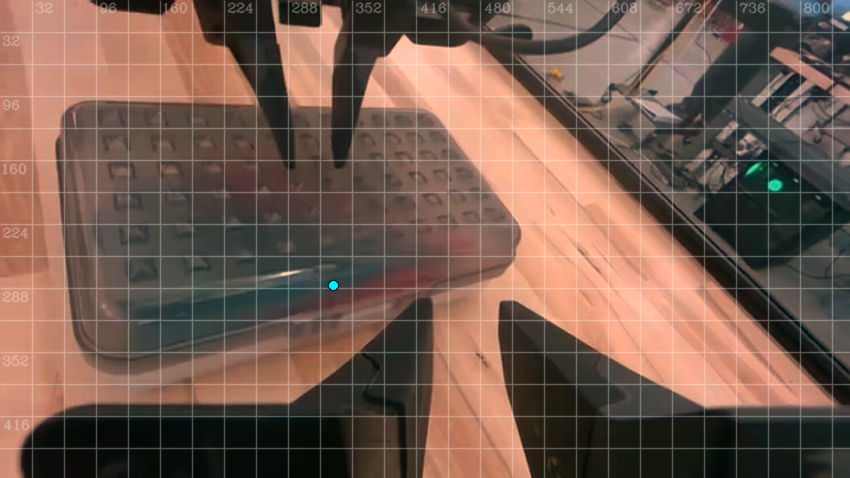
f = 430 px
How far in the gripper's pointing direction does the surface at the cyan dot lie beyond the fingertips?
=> about 2.7 inches
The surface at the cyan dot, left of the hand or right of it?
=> left
